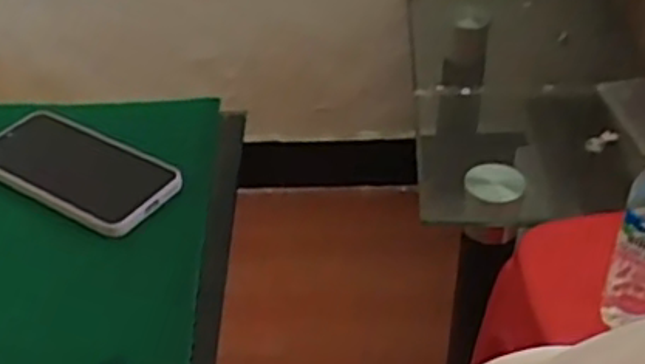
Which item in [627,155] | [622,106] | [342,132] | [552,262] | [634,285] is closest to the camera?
[634,285]

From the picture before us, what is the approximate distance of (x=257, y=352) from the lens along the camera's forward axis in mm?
1532

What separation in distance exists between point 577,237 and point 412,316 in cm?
53.2

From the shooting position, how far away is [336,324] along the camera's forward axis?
154.2 cm

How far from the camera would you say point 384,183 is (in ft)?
6.00

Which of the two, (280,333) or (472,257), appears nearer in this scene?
(472,257)

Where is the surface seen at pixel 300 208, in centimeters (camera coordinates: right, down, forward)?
(-4.1, 4.9, 170.4)

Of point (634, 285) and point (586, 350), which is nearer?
point (586, 350)

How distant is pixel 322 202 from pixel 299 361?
326mm

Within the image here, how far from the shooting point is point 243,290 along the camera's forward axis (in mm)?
1554

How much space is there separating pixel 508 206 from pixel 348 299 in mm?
466

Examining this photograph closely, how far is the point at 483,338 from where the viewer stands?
1.07 metres

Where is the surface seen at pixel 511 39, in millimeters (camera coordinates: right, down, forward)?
(281, -212, 1379)

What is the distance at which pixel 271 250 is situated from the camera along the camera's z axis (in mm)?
1569

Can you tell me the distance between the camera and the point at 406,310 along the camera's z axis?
153.6cm

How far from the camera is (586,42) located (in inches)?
56.58

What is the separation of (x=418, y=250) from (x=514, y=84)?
1.011ft

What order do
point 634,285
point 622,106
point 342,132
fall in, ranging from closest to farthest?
point 634,285
point 622,106
point 342,132

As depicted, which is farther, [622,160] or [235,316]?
[235,316]

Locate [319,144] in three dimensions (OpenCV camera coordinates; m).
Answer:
(-0.006, -0.070, 1.731)

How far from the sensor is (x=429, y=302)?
1529 mm

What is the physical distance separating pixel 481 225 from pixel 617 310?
0.24 m
